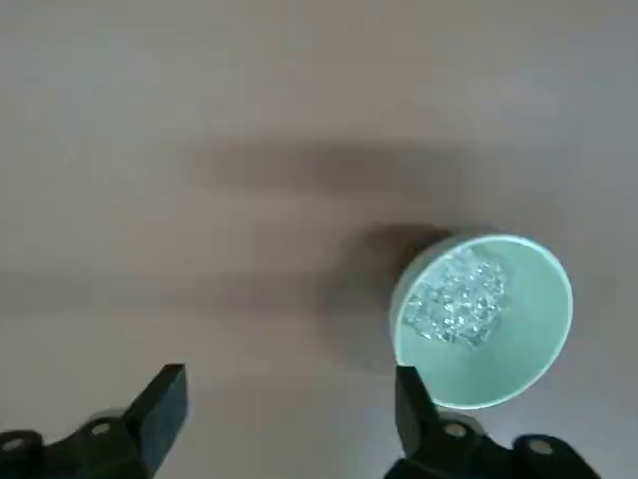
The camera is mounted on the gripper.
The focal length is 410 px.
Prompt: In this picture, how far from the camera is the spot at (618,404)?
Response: Around 36.7 centimeters.

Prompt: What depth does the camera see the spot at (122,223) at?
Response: Around 26.2 centimeters.

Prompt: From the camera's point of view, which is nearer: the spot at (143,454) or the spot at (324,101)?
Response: The spot at (143,454).

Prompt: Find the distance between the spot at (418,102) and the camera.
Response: Around 27.0 centimeters.

